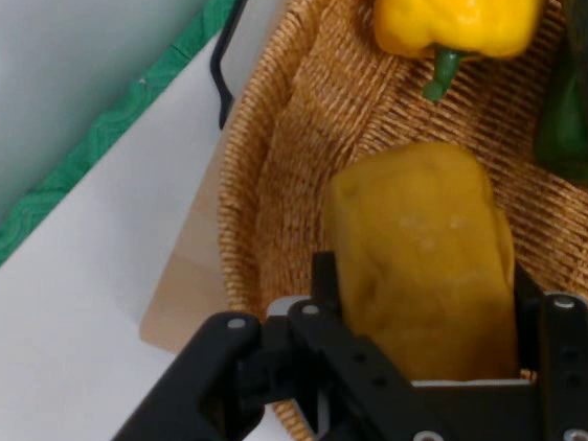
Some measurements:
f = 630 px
At which pixel can you see a potato, and how far away, in centimeters? It may not be in the frame, in which case answer "can't see it". 424,259, 15.7 centimetres
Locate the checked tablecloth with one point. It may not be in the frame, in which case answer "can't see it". can't see it
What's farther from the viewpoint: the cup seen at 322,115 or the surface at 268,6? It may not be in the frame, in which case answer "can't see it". can't see it
